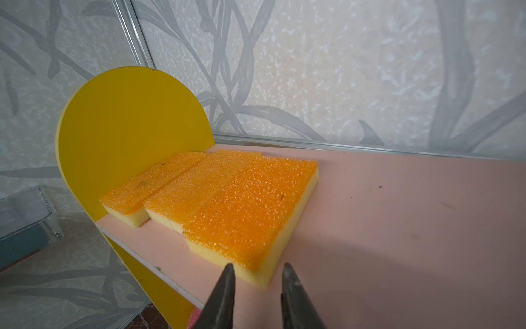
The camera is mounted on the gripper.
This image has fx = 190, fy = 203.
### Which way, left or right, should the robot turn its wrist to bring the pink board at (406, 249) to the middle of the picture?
right

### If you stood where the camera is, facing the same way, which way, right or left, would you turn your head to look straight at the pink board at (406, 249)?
right

